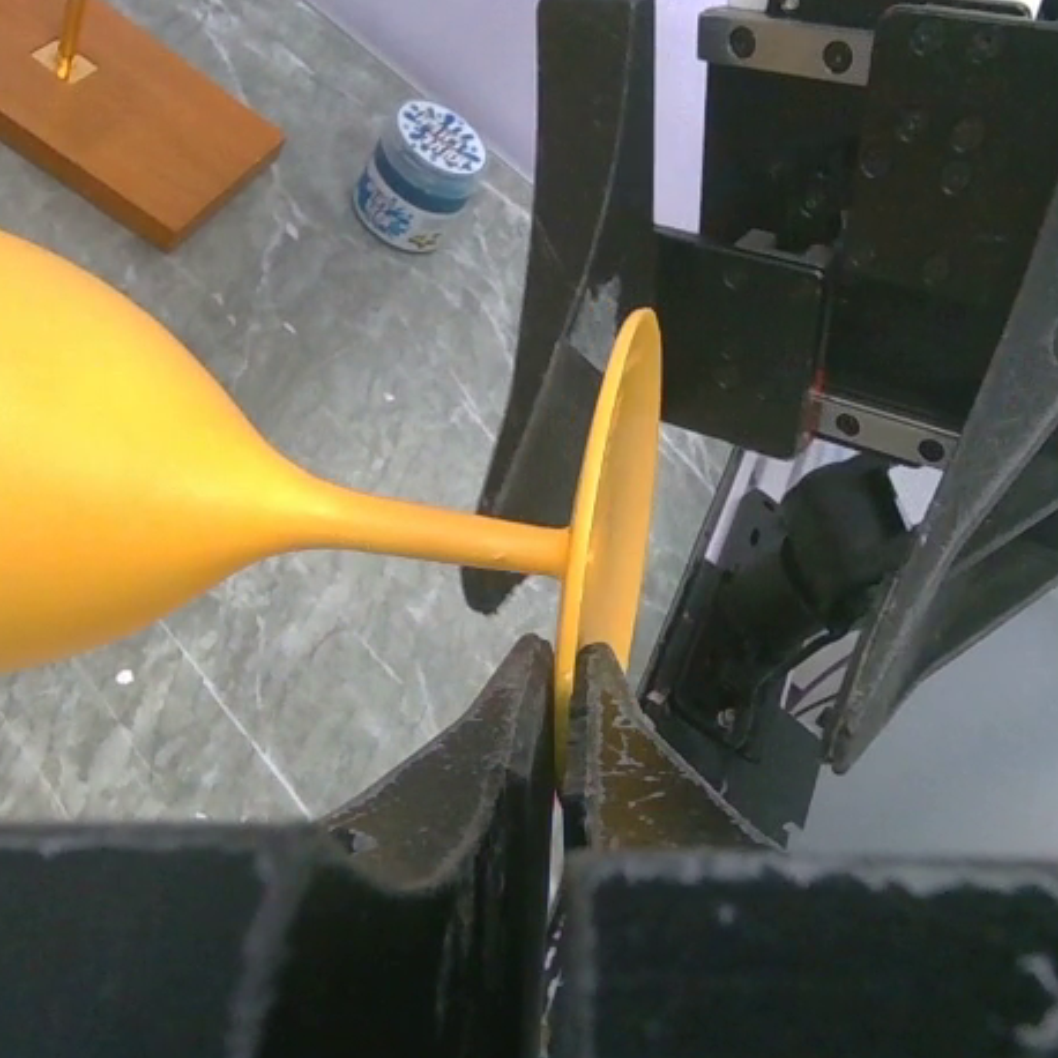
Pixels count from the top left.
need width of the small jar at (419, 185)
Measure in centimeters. About 6.3 cm
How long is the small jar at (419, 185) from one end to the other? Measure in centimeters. About 9.1 cm
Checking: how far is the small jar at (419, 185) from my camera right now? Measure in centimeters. About 60.1 cm
